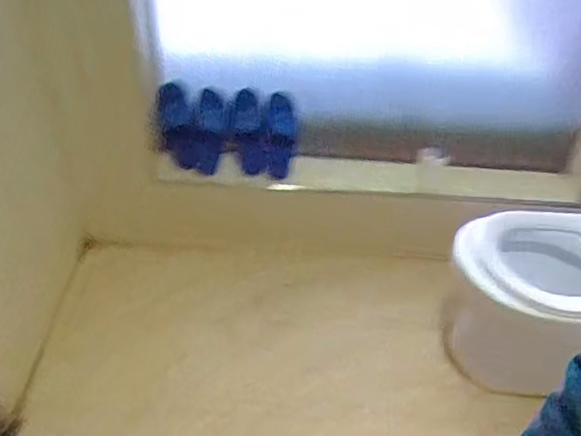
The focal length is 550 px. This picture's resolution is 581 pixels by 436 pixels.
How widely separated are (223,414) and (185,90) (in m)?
0.784

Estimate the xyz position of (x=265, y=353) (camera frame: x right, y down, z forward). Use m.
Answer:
(-0.064, 0.343, 1.407)

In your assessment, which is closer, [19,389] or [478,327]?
[19,389]

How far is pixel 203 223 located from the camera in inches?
60.64

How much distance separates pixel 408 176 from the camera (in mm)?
1571

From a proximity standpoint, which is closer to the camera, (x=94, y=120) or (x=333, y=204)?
(x=94, y=120)

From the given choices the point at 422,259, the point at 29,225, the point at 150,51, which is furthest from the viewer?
the point at 422,259

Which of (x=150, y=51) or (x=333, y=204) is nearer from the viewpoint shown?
(x=150, y=51)

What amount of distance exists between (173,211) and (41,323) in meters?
0.435

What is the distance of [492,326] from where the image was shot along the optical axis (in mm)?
1504

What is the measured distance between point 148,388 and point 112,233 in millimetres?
421

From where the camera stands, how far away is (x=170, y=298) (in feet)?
4.850

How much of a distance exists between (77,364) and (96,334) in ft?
0.276

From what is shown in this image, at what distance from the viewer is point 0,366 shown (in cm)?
130.1

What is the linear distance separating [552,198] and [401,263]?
17.61 inches

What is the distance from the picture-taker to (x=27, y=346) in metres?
1.361

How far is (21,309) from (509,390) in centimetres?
123.7

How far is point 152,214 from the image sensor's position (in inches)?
59.71

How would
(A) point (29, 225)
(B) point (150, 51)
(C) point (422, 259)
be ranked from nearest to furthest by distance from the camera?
(B) point (150, 51) → (A) point (29, 225) → (C) point (422, 259)

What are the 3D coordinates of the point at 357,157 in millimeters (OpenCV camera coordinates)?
(187, -169, 1555)

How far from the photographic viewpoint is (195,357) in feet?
4.637

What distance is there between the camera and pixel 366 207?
153.6 centimetres

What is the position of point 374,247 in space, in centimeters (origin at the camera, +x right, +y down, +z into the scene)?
(24.7, 8.6, 162.8)
